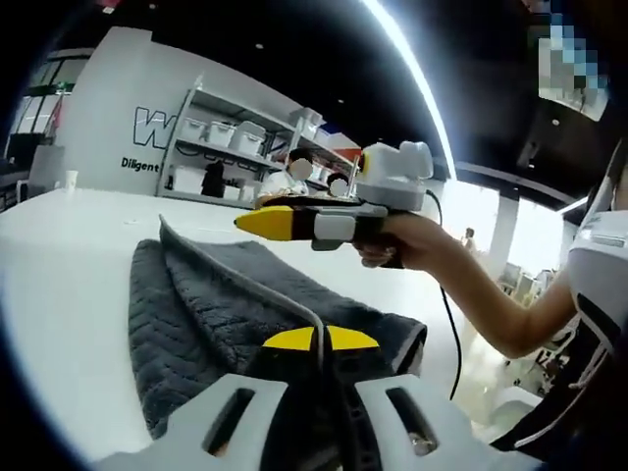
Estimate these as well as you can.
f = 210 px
> Which one is farther, camera-wise: the spot at <273, 257> or the spot at <396, 134>?
My answer is the spot at <396, 134>.
> From the camera, how far is the spot at <460, 99>? Answer in m.
About 2.07 meters from the camera.
> What's the distance from my viewpoint to the spot at <444, 313>? Answer in m.
The depth is 0.31 meters.
> Check which of the spot at <248, 174> and the spot at <201, 197> is farther from the camera.
The spot at <248, 174> is farther.
> Given 8 meters, is the spot at <495, 234> nearer the camera than that? Reply YES or NO.
YES
> What's the length of the vector from the spot at <396, 134> to the spot at <248, 174>? Answer in m.
Estimated: 3.32 meters.
